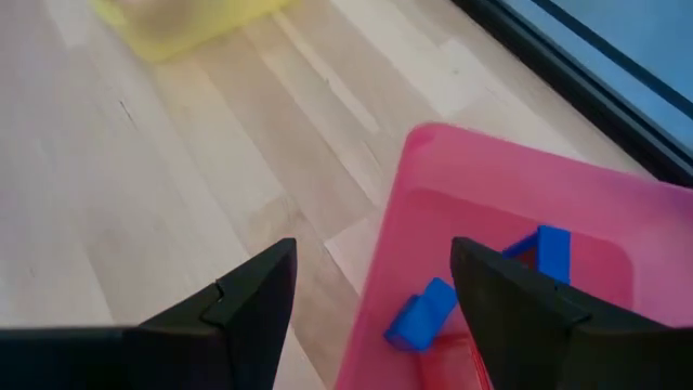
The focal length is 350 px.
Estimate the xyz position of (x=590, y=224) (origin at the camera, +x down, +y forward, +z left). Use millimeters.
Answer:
(22, 244, -172)

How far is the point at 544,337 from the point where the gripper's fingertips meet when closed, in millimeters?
52

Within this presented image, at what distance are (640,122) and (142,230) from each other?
1.260 feet

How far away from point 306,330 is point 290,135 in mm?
148

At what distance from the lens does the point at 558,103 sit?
0.979 feet

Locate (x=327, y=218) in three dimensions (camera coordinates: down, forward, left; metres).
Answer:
(0.018, 0.256, 0.013)

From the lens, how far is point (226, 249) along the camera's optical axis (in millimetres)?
246

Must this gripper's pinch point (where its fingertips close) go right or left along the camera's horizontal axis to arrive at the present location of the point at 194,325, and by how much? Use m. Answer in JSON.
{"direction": "left", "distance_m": 0.035}

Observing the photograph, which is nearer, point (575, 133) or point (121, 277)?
point (121, 277)

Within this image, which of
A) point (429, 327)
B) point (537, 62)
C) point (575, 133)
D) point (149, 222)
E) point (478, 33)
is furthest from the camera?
point (478, 33)

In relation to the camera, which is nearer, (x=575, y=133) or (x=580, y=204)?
(x=580, y=204)

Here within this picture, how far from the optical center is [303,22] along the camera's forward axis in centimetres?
33.6

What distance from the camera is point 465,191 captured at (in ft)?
0.857

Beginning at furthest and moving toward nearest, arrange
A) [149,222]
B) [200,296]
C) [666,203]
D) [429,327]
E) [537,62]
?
[537,62] > [149,222] > [666,203] > [429,327] > [200,296]

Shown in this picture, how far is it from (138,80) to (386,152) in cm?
22.5

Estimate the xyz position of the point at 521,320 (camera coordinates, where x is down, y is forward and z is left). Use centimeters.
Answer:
(2.6, 7.2, -3.6)

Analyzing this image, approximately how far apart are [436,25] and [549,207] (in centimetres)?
20.0

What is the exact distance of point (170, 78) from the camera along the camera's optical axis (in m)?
0.307

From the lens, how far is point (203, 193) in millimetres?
263

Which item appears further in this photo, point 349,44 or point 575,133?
point 349,44

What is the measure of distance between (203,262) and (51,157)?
15.6 centimetres

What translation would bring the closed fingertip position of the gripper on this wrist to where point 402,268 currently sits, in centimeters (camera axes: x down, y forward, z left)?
(3.3, 13.3, -2.9)

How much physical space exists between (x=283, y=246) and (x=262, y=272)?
0.019 metres

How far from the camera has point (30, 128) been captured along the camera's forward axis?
285mm

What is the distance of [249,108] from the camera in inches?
11.59

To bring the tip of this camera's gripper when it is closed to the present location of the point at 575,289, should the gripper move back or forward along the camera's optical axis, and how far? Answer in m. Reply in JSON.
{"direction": "back", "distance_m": 0.038}

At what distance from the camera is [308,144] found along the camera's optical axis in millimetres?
281
